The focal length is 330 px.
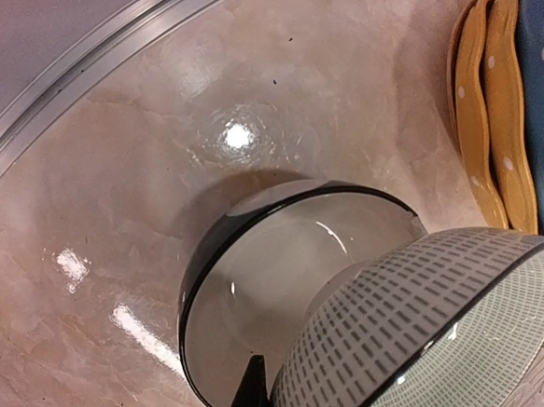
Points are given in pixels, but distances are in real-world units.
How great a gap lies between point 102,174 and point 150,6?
0.085 m

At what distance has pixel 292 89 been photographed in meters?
0.160

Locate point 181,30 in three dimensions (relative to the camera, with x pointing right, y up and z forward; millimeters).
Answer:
(-44, 83, 139)

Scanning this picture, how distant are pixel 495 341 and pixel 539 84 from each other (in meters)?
0.107

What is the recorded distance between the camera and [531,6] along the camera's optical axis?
0.322 feet

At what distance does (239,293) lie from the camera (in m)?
0.160

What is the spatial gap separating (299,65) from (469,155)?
0.331 feet

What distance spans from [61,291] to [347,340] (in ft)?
0.501

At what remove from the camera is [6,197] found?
0.422 feet

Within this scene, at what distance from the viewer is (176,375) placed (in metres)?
0.173

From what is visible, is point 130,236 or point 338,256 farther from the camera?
point 338,256

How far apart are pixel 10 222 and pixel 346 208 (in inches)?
6.87

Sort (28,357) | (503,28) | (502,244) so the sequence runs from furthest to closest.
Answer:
(28,357) > (503,28) > (502,244)

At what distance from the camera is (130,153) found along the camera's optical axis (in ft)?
0.473

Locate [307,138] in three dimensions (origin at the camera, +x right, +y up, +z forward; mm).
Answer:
(18, 34, 167)

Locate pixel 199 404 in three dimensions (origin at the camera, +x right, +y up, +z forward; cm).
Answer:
(-4.7, -13.0, 18.2)

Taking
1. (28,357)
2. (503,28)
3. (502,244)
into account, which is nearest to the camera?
(502,244)

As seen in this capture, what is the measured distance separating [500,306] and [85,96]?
0.197 metres

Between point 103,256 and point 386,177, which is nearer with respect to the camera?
point 103,256

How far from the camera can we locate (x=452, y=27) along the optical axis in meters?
0.180

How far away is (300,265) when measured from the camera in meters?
0.172

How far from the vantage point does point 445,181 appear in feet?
0.655

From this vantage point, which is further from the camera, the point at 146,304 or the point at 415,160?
the point at 415,160
